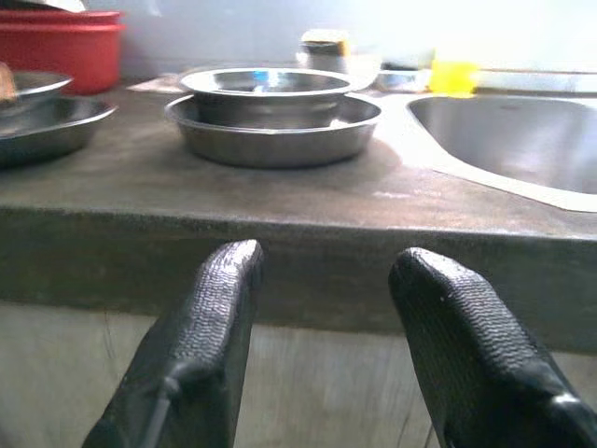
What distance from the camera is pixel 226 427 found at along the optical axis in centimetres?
6.4

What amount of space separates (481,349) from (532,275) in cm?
17.0

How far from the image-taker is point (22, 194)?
229mm

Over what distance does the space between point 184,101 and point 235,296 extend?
0.29 metres

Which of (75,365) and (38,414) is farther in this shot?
(38,414)

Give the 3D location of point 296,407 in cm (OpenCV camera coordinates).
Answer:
(-0.4, 14.9, 30.5)

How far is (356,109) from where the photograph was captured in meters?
0.35

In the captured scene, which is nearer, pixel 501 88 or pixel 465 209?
pixel 465 209

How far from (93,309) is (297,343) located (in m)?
0.14

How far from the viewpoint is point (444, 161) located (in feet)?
1.00

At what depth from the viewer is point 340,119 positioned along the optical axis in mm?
361

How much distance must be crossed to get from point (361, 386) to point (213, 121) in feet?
0.78

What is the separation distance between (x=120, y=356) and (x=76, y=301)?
0.08 m

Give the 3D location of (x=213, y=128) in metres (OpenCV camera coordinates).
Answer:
(-0.060, -0.066, 0.260)

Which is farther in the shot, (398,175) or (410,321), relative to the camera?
(398,175)

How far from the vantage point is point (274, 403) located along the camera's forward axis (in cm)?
30.6

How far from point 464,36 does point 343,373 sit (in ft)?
1.82

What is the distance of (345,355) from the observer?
0.889 feet

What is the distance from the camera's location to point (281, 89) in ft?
1.20

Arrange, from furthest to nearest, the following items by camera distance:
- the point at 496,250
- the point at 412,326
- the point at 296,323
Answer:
the point at 296,323, the point at 496,250, the point at 412,326

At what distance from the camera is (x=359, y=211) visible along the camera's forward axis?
21.7cm

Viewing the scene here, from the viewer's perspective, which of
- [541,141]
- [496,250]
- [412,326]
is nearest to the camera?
[412,326]

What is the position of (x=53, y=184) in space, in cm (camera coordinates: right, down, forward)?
(-16.2, -2.6, 24.6)
